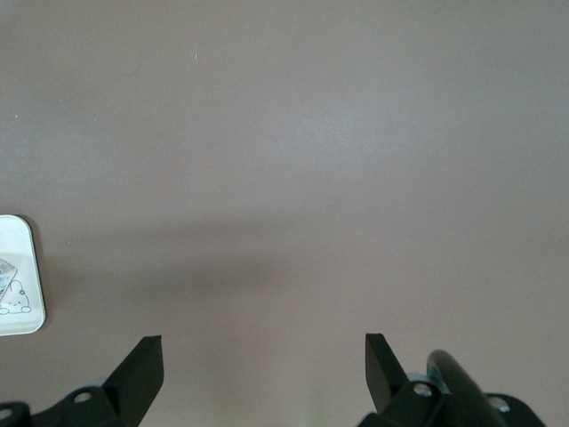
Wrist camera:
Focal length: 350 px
Operator: How far back from the lens is the surface at [252, 169]?
A) 198.3 cm B) 59.7 cm C) 108.8 cm D) 361.4 cm
Robot: B
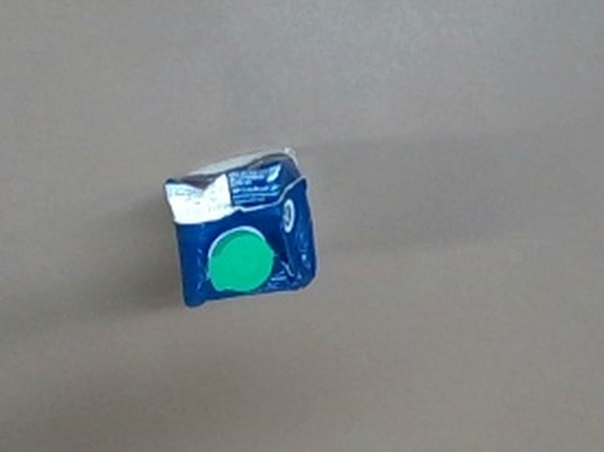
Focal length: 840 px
Operator: How far back from the lens is the surface at [51, 429]?
A) 37.9 cm B) 64.3 cm C) 109.0 cm
Robot: B
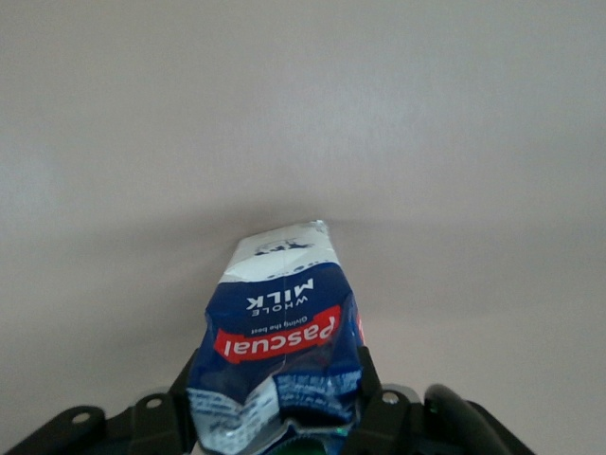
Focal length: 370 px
Operator: How far back from the lens is the surface at [235, 224]?
A) 14.6 cm B) 30.6 cm C) 7.0 cm D) 3.4 cm
Robot: B
